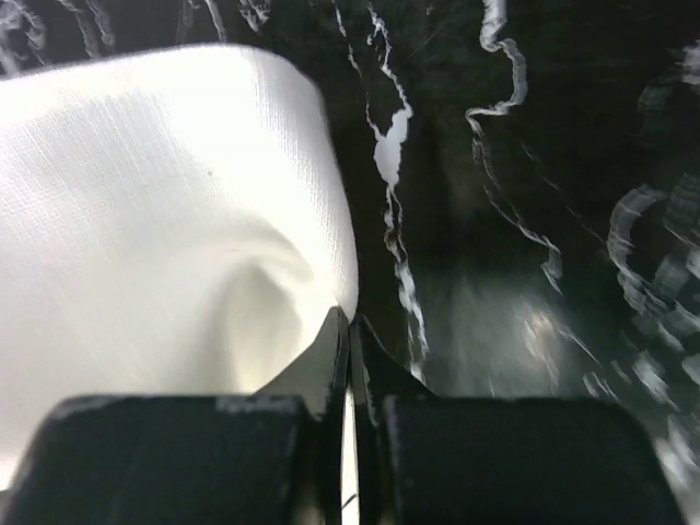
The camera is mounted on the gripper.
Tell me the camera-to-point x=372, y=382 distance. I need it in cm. Approximately 8.6 cm.
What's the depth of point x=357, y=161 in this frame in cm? 16.6 cm from the camera.
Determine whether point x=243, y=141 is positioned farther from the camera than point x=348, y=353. Yes.
